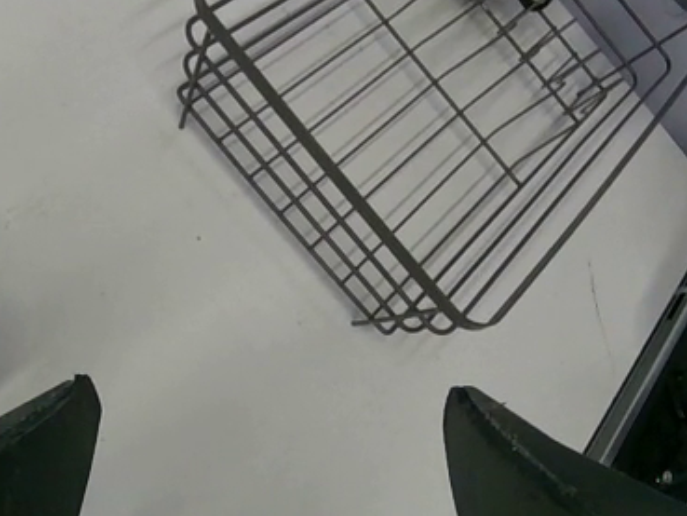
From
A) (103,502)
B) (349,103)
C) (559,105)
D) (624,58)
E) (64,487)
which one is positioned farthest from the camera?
(624,58)

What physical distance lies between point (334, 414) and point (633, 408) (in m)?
0.27

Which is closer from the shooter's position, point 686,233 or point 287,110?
point 287,110

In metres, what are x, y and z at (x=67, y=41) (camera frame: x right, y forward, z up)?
(-0.176, 0.464, 0.137)

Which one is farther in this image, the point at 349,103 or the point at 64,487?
the point at 349,103

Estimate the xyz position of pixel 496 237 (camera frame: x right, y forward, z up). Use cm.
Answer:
(12.0, 58.7, 1.5)

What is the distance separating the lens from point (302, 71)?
549 mm

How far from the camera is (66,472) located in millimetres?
127

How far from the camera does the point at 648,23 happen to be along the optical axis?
0.76 metres

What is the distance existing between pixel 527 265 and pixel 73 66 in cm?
36.8

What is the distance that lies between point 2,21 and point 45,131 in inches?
3.01

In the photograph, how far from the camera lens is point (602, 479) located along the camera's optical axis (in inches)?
3.77

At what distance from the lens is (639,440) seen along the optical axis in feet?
1.89

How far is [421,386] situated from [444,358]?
3.0 centimetres

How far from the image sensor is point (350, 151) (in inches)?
21.41

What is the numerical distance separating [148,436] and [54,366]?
6.5 cm

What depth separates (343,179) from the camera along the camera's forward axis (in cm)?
40.5

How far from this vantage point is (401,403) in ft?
1.62

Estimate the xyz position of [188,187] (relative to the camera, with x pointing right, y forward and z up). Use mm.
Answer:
(-100, 471, 45)

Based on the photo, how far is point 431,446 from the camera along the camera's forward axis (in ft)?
1.62

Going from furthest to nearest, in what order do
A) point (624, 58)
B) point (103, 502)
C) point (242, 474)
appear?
point (624, 58), point (242, 474), point (103, 502)

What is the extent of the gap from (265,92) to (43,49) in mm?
158

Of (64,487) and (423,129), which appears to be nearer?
(64,487)
